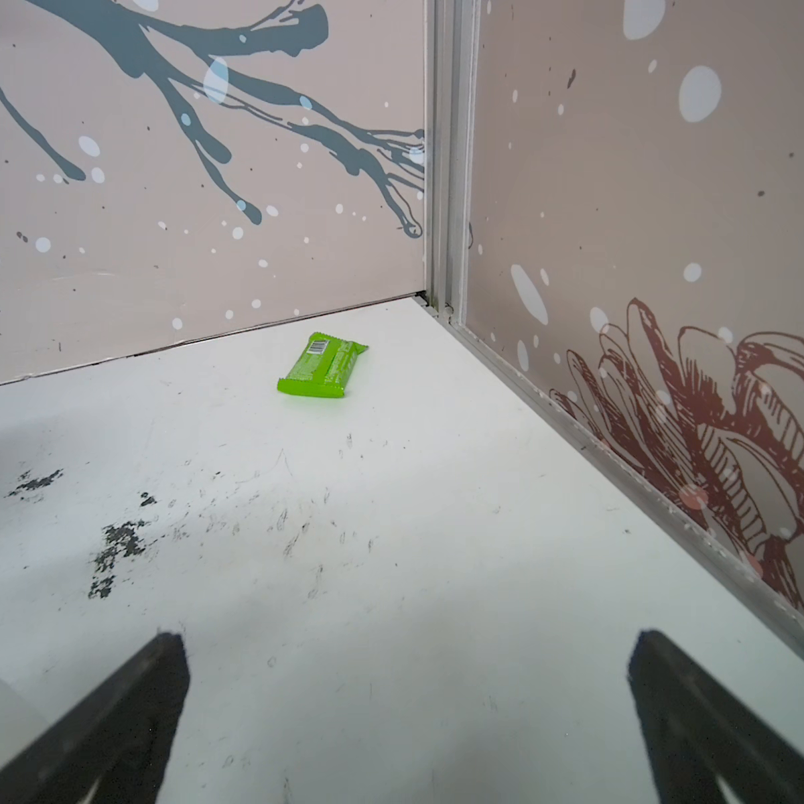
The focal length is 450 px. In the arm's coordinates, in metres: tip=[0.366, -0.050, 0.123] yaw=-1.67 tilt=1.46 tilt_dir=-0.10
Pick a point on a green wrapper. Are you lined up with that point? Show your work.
Green wrapper: at (323, 366)
Spot straight below the gripper: below the image
Error right in the image ≈ -0.074 m
Error up in the image ≈ 0.269 m
Image right, in the arm's axes = (cos(yaw), sin(yaw)) = (cos(-1.67), sin(-1.67)) = (-0.099, -0.995)
Image up, in the arm's axes = (-sin(yaw), cos(yaw)) = (0.995, -0.099)
Move = error right × image right + error up × image up = -0.074 × (-0.099, -0.995) + 0.269 × (0.995, -0.099) = (0.275, 0.047) m
Target = tip + move = (0.366, -0.050) + (0.275, 0.047) = (0.641, -0.003) m
Distance to move = √(0.275² + 0.047²) = 0.279 m
Lined up (within 0.02 m)? 0.279 ≥ 0.02, so no
